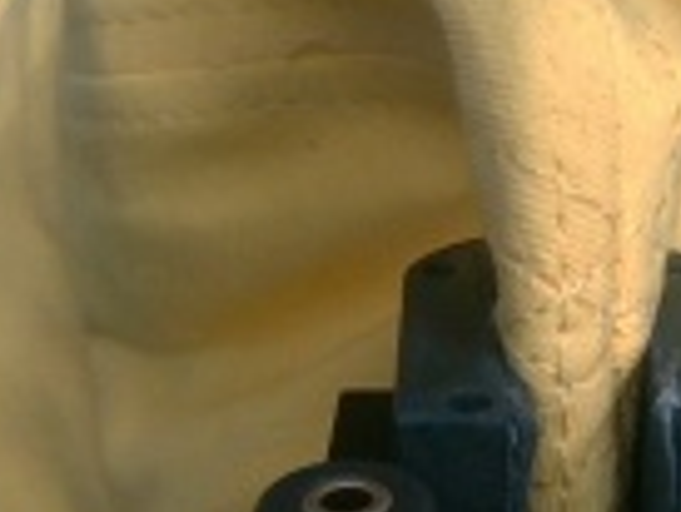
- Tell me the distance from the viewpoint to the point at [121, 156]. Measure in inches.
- Roughly 5.8 in.
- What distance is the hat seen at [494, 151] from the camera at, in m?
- Roughly 0.088 m.
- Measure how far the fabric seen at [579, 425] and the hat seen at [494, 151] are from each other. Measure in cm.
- Roughly 2.3 cm.
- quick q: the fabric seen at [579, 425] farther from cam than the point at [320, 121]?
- Nope.
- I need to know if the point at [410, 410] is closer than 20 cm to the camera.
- Yep.
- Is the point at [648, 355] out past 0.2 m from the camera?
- Nope.
